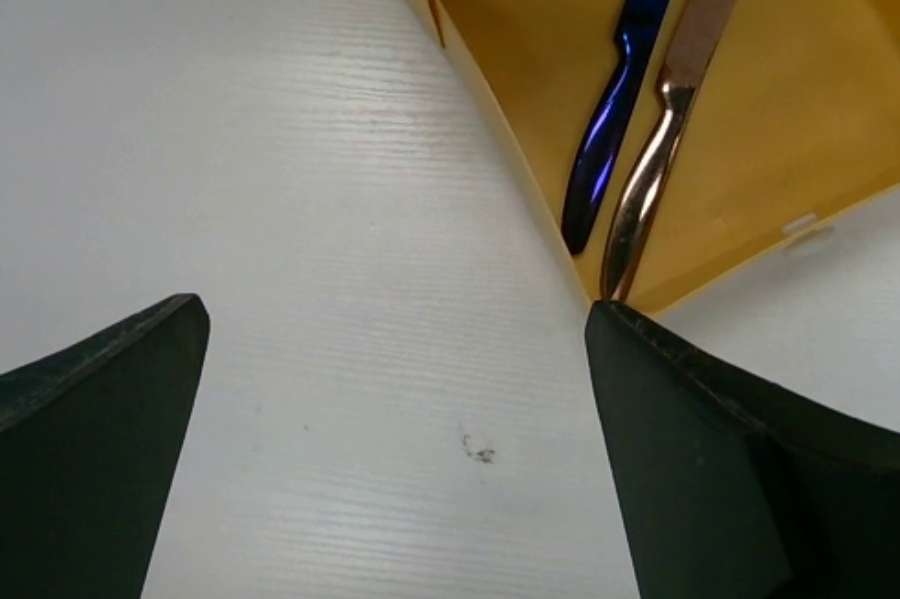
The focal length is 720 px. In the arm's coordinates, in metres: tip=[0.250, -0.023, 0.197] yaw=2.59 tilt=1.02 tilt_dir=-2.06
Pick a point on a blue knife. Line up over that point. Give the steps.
Blue knife: pixel (631, 55)
Spot straight below the gripper: (448, 322)
Offset right in the image ≈ 0.085 m
Offset up in the image ≈ 0.123 m
Image right, in the arm's axes = (cos(yaw), sin(yaw)) = (cos(2.59), sin(2.59)) = (-0.852, 0.524)
Image up, in the arm's axes = (-sin(yaw), cos(yaw)) = (-0.524, -0.852)
Move = offset right × image right + offset up × image up = 0.085 × (-0.852, 0.524) + 0.123 × (-0.524, -0.852) = (-0.137, -0.060) m
Goal = tip + move = (0.250, -0.023) + (-0.137, -0.060) = (0.113, -0.083) m
Length of the move = √((-0.137)² + (-0.060)²) = 0.150 m
Already lined up (within 0.02 m)? 0.150 ≥ 0.02, so no
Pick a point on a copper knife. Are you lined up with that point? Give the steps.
Copper knife: pixel (677, 92)
Spot straight below the gripper: (448, 322)
Offset right in the image ≈ 0.106 m
Offset up in the image ≈ 0.105 m
Image right, in the arm's axes = (cos(yaw), sin(yaw)) = (cos(2.59), sin(2.59)) = (-0.852, 0.524)
Image up, in the arm's axes = (-sin(yaw), cos(yaw)) = (-0.524, -0.852)
Move = offset right × image right + offset up × image up = 0.106 × (-0.852, 0.524) + 0.105 × (-0.524, -0.852) = (-0.145, -0.034) m
Goal = tip + move = (0.250, -0.023) + (-0.145, -0.034) = (0.105, -0.057) m
Length of the move = √((-0.145)² + (-0.034)²) = 0.149 m
Lined up (within 0.02 m)? 0.149 ≥ 0.02, so no
